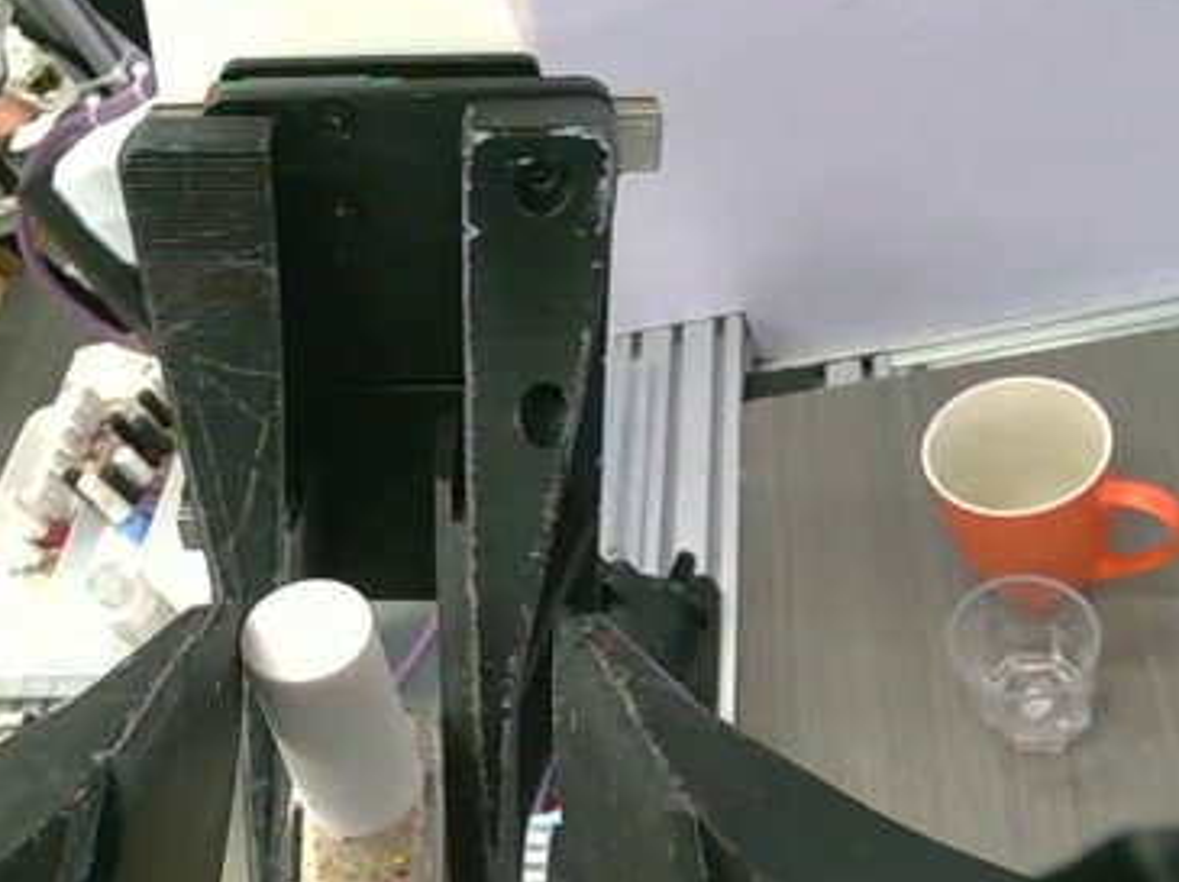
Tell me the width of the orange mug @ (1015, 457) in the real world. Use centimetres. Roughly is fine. 12
